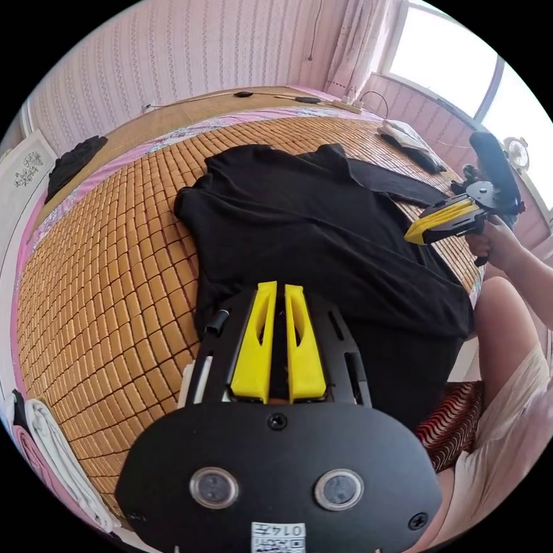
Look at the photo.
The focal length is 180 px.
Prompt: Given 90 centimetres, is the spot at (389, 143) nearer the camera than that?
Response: Yes.

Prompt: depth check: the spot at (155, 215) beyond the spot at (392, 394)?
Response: Yes.

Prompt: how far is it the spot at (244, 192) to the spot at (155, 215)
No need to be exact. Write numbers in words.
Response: Sixteen centimetres.

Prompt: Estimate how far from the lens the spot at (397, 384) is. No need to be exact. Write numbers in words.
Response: Seventeen centimetres.

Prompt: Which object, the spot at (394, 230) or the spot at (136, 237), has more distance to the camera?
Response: The spot at (394, 230).

